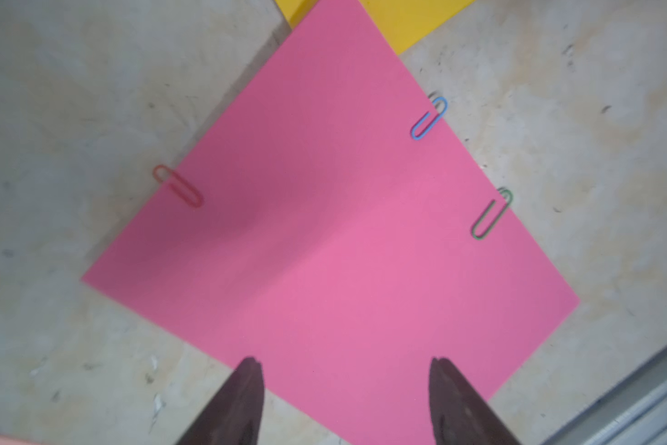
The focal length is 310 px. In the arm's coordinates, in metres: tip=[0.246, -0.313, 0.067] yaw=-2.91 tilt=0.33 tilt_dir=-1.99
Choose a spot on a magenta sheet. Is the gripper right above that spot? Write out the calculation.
Magenta sheet: pixel (329, 214)
Spot straight below the gripper: (316, 287)
Error right in the image ≈ 0.006 m
Error up in the image ≈ 0.034 m
Image right, in the arm's axes = (cos(yaw), sin(yaw)) = (cos(-2.91), sin(-2.91)) = (-0.973, -0.230)
Image up, in the arm's axes = (-sin(yaw), cos(yaw)) = (0.230, -0.973)
Move = error right · image right + error up · image up = 0.006 · (-0.973, -0.230) + 0.034 · (0.230, -0.973) = (0.002, -0.034) m
Goal = tip + move = (0.246, -0.313) + (0.002, -0.034) = (0.248, -0.347) m
Distance to move = √(0.002² + (-0.034)²) = 0.034 m
Lined up (within 0.02 m)? 0.034 ≥ 0.02, so no
